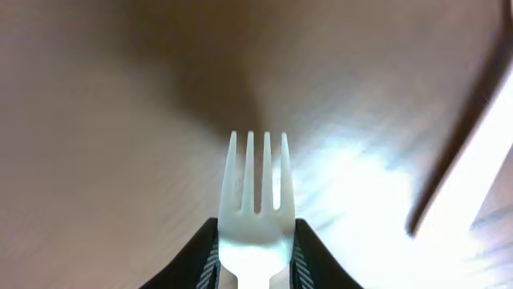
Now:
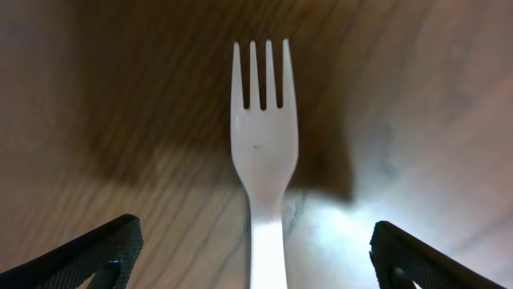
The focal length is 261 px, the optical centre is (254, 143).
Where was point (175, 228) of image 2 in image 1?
[394, 87]
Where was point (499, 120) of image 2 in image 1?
out of view
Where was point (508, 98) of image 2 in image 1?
out of view
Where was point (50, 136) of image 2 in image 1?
out of view
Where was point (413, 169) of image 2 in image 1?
out of view
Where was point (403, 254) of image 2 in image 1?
on the gripper
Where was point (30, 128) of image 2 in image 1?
out of view
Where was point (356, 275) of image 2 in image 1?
out of view
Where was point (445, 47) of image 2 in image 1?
out of view
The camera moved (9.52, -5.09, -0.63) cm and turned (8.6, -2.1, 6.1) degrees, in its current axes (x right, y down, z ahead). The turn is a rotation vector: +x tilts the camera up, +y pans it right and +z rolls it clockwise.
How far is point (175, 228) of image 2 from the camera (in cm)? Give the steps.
In image 1: (394, 87)
Lens distortion: small
Without the rotation = (394, 87) rotated by (-8.6, 2.1, -6.1) degrees = (398, 111)
Disparity in x = 398 - 175 = 223 px
Pixels from centre = 398 - 254 = 144 px
Depth = (focal length · move right - pixels from centre · move ahead) / disparity = (261 · 9.52 - 144 · (-0.63)) / 223 = (2484.72 - (-90.72)) / 223 = 2575.44 / 223 = 11.5 cm
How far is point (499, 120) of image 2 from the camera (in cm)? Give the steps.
In image 1: out of view, so can't triangulate
Estimated depth ≈ 9.5 cm
